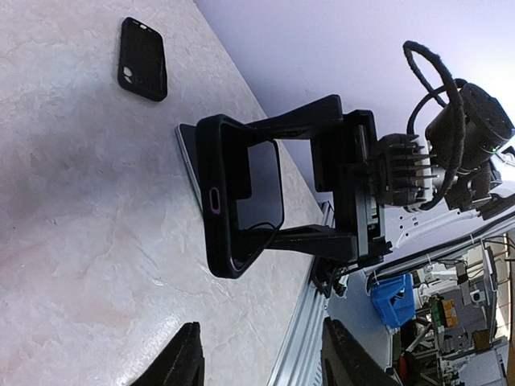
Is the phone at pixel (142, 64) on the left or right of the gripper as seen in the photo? left
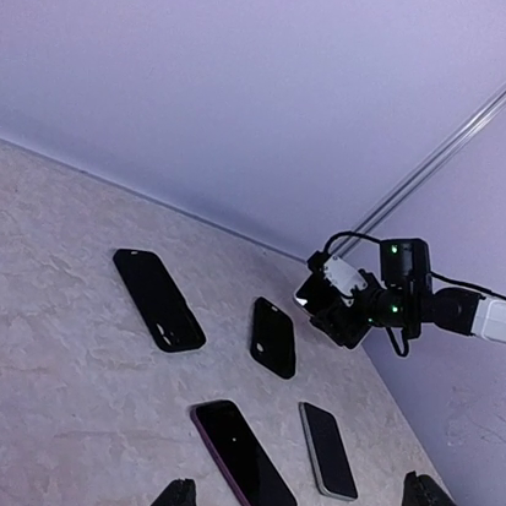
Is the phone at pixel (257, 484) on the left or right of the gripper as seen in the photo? left
